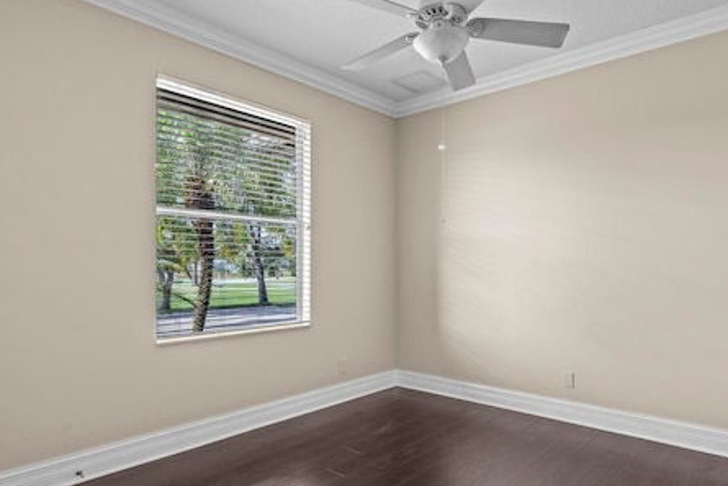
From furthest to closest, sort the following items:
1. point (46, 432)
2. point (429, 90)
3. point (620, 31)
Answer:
point (429, 90) > point (620, 31) > point (46, 432)

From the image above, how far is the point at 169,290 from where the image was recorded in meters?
3.37

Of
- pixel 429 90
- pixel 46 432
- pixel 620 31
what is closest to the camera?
pixel 46 432

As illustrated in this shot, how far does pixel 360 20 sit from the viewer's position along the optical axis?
332cm

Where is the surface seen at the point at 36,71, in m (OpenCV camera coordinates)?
(-1.73, -0.91, 2.85)

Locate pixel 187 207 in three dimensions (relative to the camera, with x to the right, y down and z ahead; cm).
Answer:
(-117, -24, 345)

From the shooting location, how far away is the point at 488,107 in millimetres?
4248

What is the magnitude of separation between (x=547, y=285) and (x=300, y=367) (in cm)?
212

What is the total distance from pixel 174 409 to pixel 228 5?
8.59 ft

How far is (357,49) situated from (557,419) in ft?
10.6

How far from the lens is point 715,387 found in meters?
2.90

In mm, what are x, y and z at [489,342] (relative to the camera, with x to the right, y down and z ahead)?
(1111, 875, 4137)

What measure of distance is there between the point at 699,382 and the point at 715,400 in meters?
0.14

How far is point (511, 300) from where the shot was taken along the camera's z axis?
4.01 metres

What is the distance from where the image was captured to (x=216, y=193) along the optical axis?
142 inches

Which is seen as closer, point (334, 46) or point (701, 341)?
point (701, 341)

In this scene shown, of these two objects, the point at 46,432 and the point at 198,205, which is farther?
the point at 198,205

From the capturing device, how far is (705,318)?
117 inches

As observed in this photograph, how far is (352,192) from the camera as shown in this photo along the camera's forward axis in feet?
14.9

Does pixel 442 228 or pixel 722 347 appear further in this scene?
pixel 442 228

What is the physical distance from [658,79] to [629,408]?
234 centimetres

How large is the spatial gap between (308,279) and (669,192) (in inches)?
111

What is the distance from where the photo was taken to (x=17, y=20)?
280 cm
